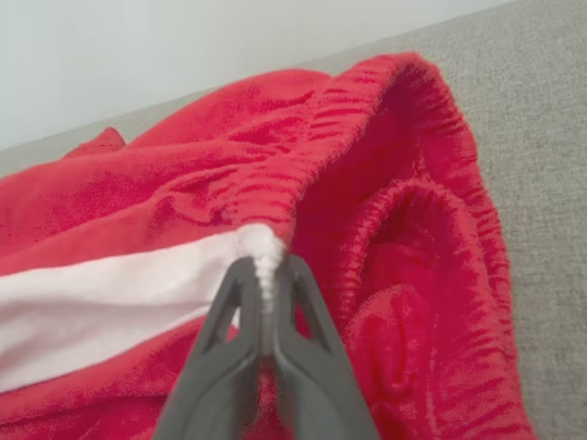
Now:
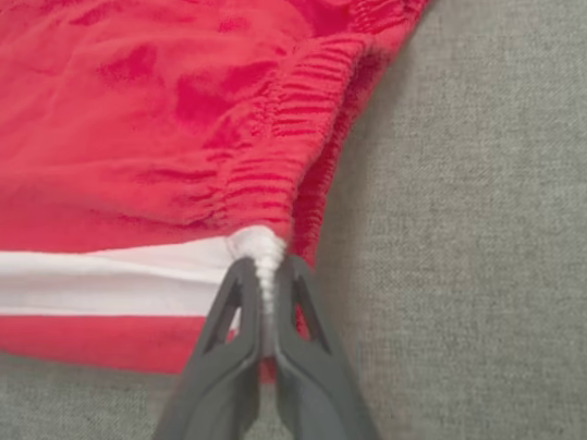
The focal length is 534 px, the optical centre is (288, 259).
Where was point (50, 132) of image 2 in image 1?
out of view
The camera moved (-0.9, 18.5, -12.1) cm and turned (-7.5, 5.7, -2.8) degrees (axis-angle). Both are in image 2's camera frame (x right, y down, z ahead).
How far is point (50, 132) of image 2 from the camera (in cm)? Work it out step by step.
Same point in image 1: out of view, so can't triangulate
Depth by eye ≈ 20.1 cm
